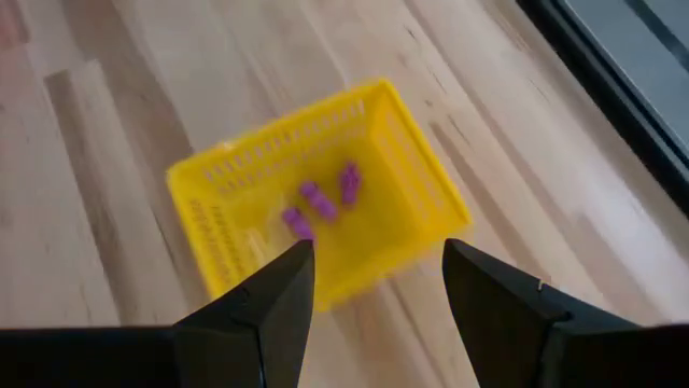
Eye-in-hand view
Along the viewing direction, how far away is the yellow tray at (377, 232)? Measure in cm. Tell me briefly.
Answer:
It's roughly 25.8 cm from the lens.
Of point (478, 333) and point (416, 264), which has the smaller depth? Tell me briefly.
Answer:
Point (478, 333) is closer to the camera.
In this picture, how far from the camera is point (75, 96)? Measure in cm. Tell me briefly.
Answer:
The depth is 28.1 cm.
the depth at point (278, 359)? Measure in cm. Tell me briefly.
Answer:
Around 6.8 cm.
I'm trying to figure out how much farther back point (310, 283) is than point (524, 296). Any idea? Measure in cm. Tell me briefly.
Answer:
Depth difference is 2.6 cm.
